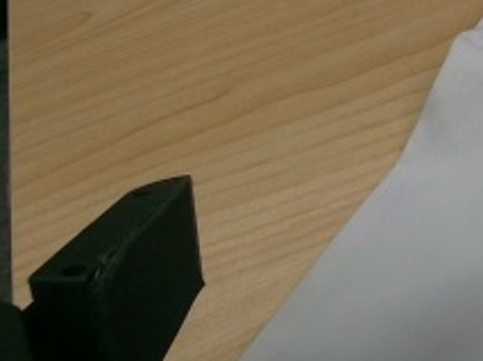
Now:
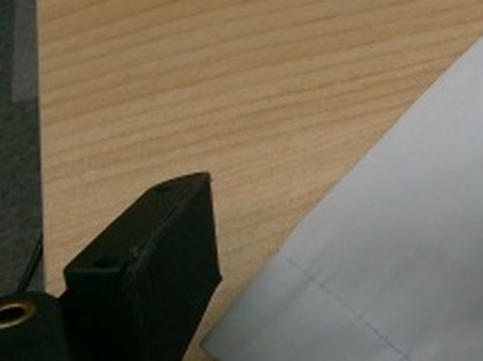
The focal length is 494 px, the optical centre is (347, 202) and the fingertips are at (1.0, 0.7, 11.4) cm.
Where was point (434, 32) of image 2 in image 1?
[351, 169]
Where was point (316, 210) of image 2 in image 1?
[253, 344]
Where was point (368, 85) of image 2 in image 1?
[295, 224]
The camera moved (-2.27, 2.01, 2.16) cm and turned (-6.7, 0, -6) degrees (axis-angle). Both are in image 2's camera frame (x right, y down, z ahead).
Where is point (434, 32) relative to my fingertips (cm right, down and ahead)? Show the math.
Match in image 1: (351, 169)
Lens distortion: small
Without the rotation = (351, 169) rotated by (6.7, 0, 6) degrees = (358, 111)
Disparity in y = 111 - 32 = 79 px
Pixels from centre = 111 - 202 = -91 px
Depth = (focal length × move down - pixels from centre × move ahead) / disparity = (494 × 2.01 - (-91) × 2.16) / 79 = (992.94 - (-196.56)) / 79 = 1189.5 / 79 = 15.1 cm
Right of the camera = (x - centre x) × depth / focal length = (434 - 347) × 15.1 / 494 = 2.7 cm
Down from the camera = (y - centre y) × depth / focal length = (32 - 202) × 15.1 / 494 = -5.2 cm
Offset = (right, down, depth) - fingertips = (2.7, -5.2, 15.1) - (1.0, 0.7, 11.4) = (1.7, -5.9, 3.7) cm
Between the fingers? no
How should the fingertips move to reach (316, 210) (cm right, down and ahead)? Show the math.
Match in image 1: (253, 344)
Lens distortion: small
Without the rotation = (253, 344) rotated by (6.7, 0, 6) degrees = (244, 273)
Disparity in x = 244 - 316 = -72 px
Pixels from centre = 244 - 347 = -103 px
Depth = (focal length × move right - pixels from centre × move ahead) / disparity = (494 × (-2.27) - (-103) × 2.16) / (-72) = (-1121.38 - (-222.48)) / (-72) = -898.9 / (-72) = 12.5 cm
Right of the camera = (x - centre x) × depth / focal length = (316 - 347) × 12.5 / 494 = -0.8 cm
Down from the camera = (y - centre y) × depth / focal length = (210 - 202) × 12.5 / 494 = 0.2 cm
Offset = (right, down, depth) - fingertips = (-0.8, 0.2, 12.5) - (1.0, 0.7, 11.4) = (-1.8, -0.5, 1.1) cm
Between the fingers? maybe
